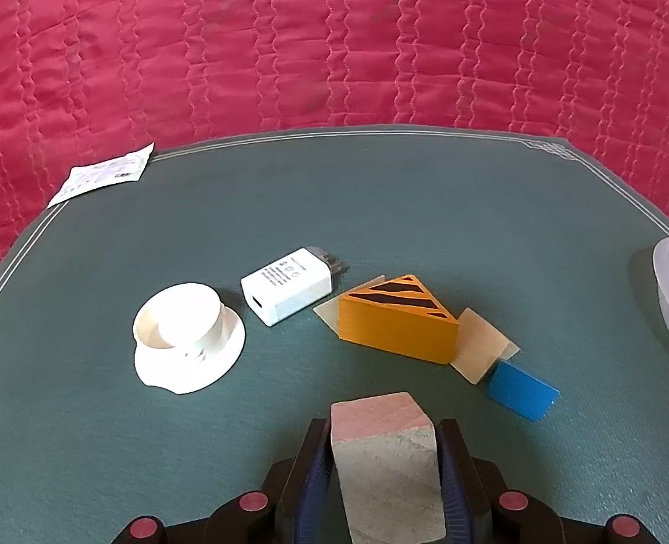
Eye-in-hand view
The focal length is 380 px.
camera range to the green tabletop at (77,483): 13 centimeters
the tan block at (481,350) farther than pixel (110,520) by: 5 centimeters
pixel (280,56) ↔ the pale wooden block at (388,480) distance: 53 centimeters
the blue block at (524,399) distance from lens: 15 centimeters
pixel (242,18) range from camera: 43 centimeters
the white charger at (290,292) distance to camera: 20 centimeters
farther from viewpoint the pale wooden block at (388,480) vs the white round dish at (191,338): the white round dish
